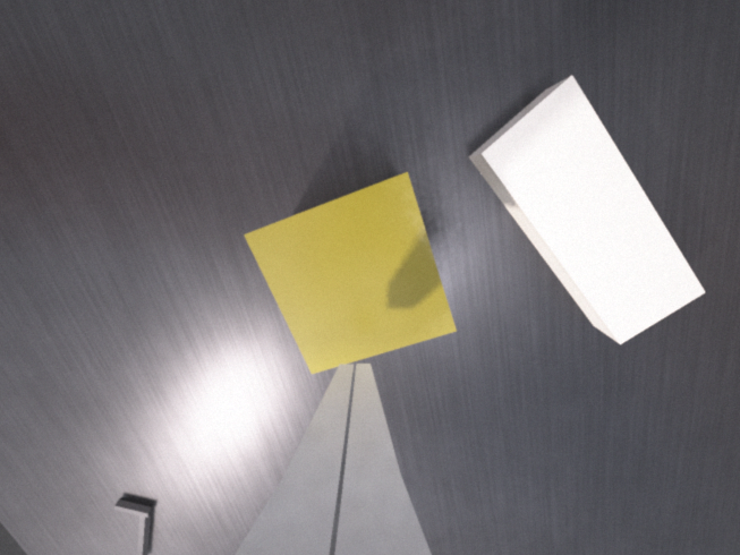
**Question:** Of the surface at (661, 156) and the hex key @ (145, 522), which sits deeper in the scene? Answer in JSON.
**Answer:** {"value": "hex key @ (145, 522)"}

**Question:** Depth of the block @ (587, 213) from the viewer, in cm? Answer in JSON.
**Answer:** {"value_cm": 12.9}

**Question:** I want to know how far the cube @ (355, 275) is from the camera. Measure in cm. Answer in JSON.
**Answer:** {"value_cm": 10.4}

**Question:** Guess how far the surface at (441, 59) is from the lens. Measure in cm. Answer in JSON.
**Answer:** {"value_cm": 13.3}

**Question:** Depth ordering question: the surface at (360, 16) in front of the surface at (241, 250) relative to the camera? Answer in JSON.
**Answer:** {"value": true}

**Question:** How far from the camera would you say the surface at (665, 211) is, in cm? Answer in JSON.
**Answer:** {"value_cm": 14.6}

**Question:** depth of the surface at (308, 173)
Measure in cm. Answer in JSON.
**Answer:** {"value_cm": 14.8}

